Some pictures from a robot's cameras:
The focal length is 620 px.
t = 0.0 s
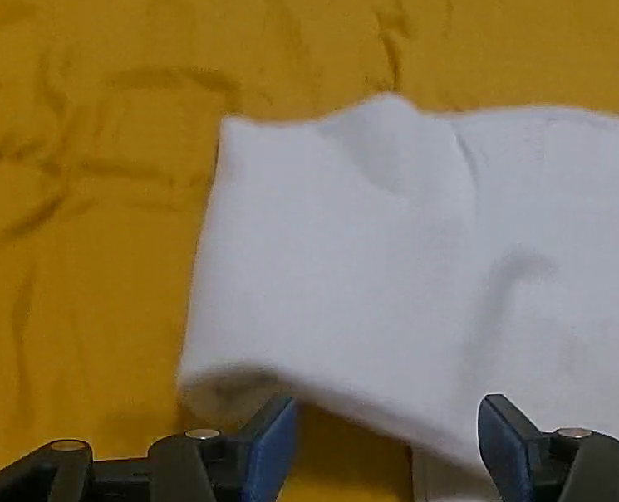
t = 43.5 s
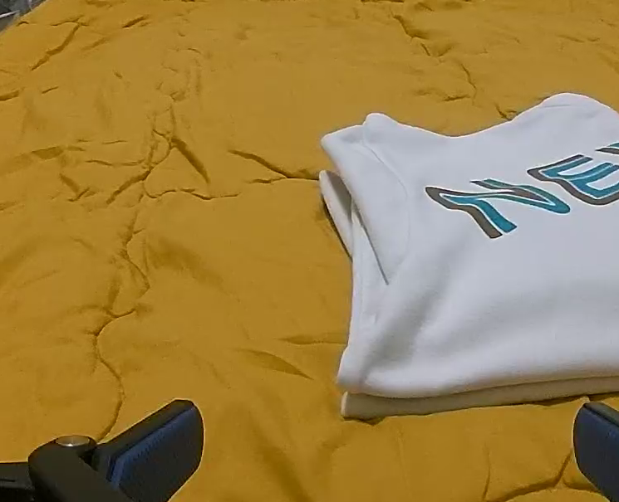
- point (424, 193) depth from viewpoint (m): 0.372
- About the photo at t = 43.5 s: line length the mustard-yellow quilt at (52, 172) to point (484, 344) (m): 0.428
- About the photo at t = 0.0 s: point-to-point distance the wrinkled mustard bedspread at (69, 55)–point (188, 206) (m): 0.165
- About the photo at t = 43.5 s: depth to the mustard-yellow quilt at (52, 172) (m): 0.536
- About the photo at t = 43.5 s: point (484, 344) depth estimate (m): 0.273
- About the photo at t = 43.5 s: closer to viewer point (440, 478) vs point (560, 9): point (440, 478)
